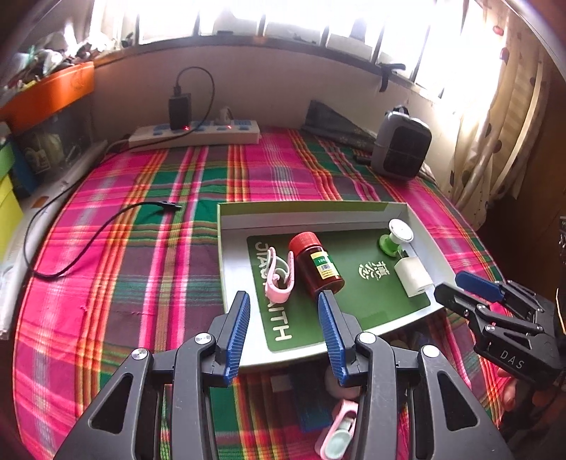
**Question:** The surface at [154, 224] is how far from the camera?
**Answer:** It's roughly 0.213 m from the lens.

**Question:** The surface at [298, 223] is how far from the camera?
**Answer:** It's roughly 0.234 m from the lens.

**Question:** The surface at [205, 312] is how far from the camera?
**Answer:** It's roughly 0.163 m from the lens.

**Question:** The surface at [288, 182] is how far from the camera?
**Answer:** It's roughly 0.306 m from the lens.

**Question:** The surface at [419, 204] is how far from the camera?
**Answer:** It's roughly 0.348 m from the lens.

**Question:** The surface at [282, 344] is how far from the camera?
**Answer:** It's roughly 0.154 m from the lens.

